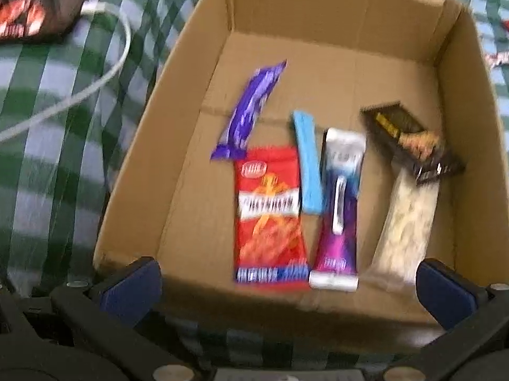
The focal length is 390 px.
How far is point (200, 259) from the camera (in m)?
0.326
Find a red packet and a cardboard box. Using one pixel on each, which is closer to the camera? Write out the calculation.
Red packet: pixel (271, 257), depth ≈ 32.1 cm
Cardboard box: pixel (356, 43), depth ≈ 45.9 cm
Comparison: 32.1 < 45.9
Closer: red packet
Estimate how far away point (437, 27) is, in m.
0.410
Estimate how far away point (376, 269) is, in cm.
30.4
